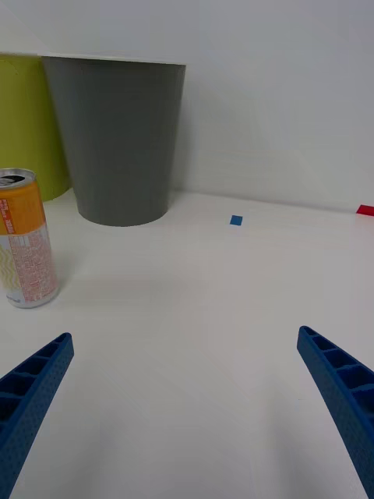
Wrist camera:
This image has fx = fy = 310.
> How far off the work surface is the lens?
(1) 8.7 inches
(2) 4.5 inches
1
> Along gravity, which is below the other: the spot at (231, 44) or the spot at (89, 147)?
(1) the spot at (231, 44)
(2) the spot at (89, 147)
2
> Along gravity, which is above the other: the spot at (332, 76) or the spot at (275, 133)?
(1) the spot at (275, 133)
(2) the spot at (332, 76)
2
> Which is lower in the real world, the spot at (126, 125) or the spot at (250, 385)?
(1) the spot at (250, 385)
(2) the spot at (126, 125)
1
